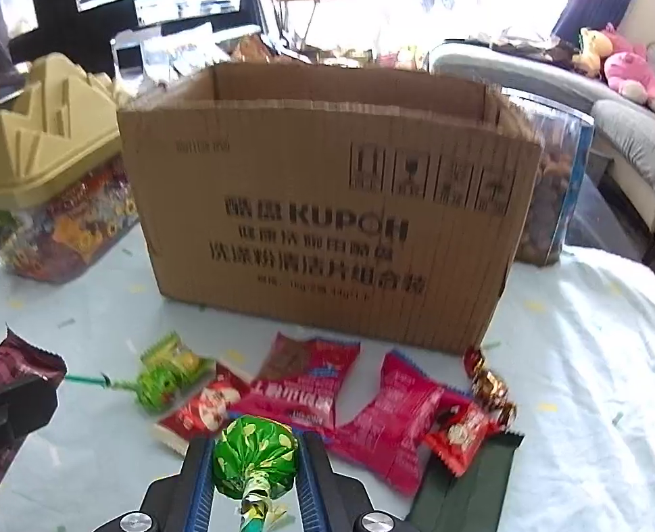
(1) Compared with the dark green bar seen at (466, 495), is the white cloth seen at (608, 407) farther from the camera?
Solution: yep
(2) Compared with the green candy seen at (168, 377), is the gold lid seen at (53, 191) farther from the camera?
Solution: yep
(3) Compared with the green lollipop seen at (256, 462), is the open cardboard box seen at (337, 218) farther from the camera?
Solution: yep
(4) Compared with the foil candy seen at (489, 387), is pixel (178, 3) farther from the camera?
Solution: yep
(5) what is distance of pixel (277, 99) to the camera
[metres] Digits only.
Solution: 0.328
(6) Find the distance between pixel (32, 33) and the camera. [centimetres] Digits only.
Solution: 131.1
